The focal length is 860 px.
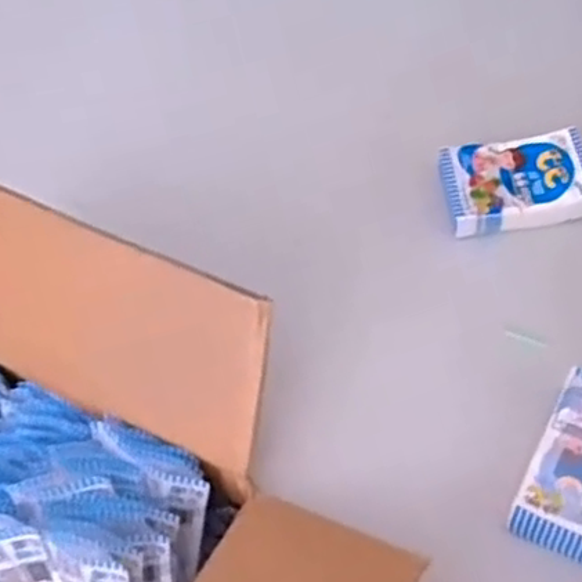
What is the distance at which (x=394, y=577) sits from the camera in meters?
0.435

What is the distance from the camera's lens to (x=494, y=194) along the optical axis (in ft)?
1.986

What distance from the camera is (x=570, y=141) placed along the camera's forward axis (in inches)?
24.29

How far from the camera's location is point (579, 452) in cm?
50.0

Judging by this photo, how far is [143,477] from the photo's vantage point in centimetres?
53.9
